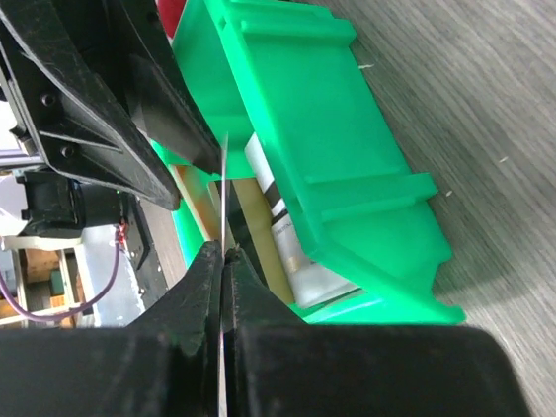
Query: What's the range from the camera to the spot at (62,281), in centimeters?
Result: Its depth is about 383.0 centimeters.
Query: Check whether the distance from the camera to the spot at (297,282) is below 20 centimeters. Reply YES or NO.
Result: NO
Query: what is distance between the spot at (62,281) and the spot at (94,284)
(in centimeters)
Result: They're about 339.3 centimeters apart.
